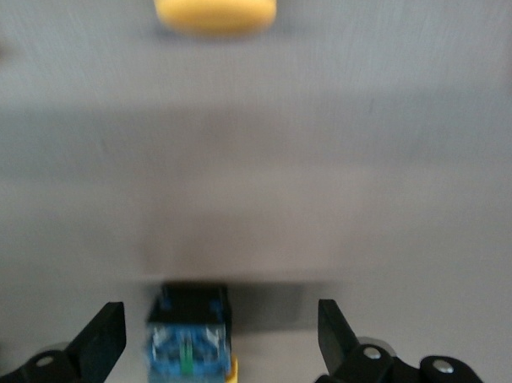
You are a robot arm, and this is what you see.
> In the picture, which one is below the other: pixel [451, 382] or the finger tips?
pixel [451, 382]
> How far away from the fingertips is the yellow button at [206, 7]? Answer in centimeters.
13.3
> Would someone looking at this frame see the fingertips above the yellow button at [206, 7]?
no
